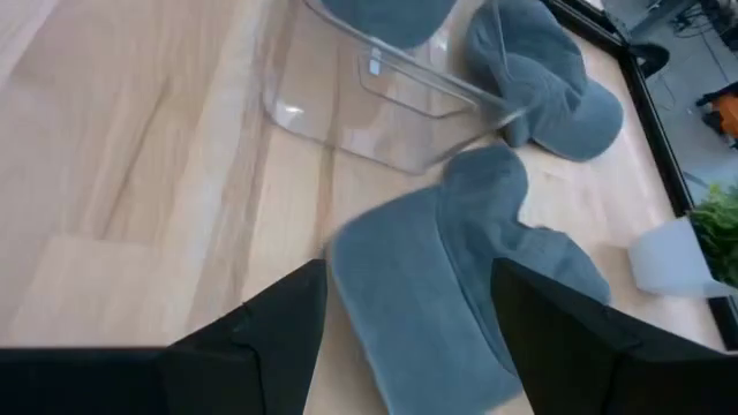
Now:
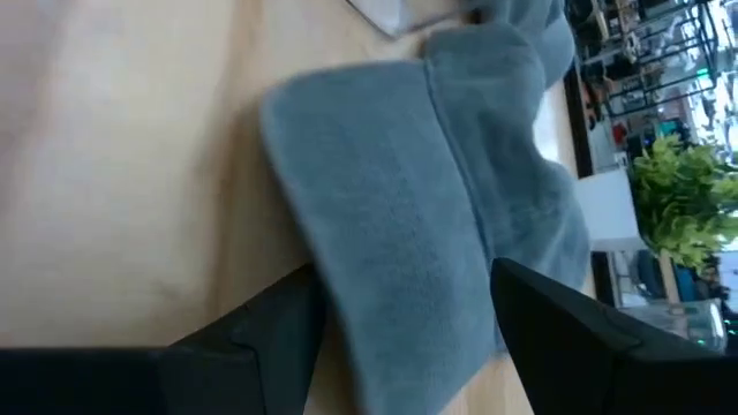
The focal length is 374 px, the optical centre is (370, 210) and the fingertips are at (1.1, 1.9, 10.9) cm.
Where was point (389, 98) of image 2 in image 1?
[403, 224]
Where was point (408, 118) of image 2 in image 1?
[416, 233]
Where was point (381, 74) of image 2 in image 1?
[403, 204]
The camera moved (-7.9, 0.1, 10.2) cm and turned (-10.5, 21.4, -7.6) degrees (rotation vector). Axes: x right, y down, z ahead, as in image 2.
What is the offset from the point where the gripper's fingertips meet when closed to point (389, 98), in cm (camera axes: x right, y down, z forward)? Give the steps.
In image 1: (403, 224)
Lens distortion: small
With the camera's turn undone = (403, 224) rotated by (10.5, -21.4, 7.6) degrees = (262, 148)
Shift in x = 262 − 389 = -127 px
Pixels from centre = 262 − 370 = -108 px
Depth = (focal length × move right − pixels from centre × move ahead) / shift = (374 × (-7.9) − (-108) × 10.2) / (-127) = (-2954.6 − (-1101.6)) / (-127) = -1853 / (-127) = 14.6 cm
Right of the camera = (x − centre x) × depth / focal length = (389 − 370) × 14.6 / 374 = 0.7 cm
Down from the camera = (y − centre y) × depth / focal length = (98 − 210) × 14.6 / 374 = -4.4 cm
From the fingertips = (right, down, depth) − fingertips = (0.7, -4.4, 14.6) − (1.1, 1.9, 10.9) = (-0.4, -6.3, 3.7) cm
Between the fingers? no
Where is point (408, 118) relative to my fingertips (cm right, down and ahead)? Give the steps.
In image 1: (416, 233)
Lens distortion: small
With the camera's turn undone = (416, 233) rotated by (10.5, -21.4, 7.6) degrees = (275, 160)
Shift in x = 275 − 408 = -133 px
Pixels from centre = 275 − 370 = -95 px
Depth = (focal length × move right − pixels from centre × move ahead) / shift = (374 × (-7.9) − (-95) × 10.2) / (-133) = (-2954.6 − (-969)) / (-133) = -1985.6 / (-133) = 14.9 cm
Right of the camera = (x − centre x) × depth / focal length = (408 − 370) × 14.9 / 374 = 1.5 cm
Down from the camera = (y − centre y) × depth / focal length = (118 − 210) × 14.9 / 374 = -3.7 cm
From the fingertips = (right, down, depth) − fingertips = (1.5, -3.7, 14.9) − (1.1, 1.9, 10.9) = (0.4, -5.6, 4.0) cm
Between the fingers? no
